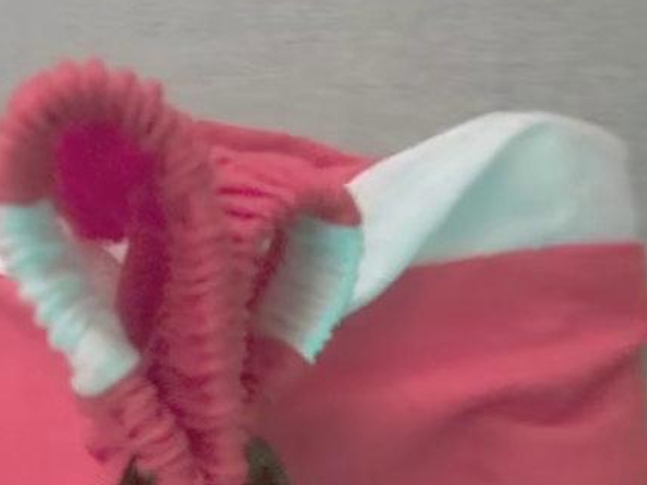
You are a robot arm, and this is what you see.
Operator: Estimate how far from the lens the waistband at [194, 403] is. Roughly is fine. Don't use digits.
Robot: nine centimetres
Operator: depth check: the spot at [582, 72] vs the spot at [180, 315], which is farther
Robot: the spot at [582, 72]
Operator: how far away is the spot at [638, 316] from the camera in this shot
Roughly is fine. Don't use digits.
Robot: sixteen centimetres
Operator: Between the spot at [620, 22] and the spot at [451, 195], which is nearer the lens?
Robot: the spot at [451, 195]
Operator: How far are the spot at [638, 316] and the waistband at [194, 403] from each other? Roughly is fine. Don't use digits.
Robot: ten centimetres
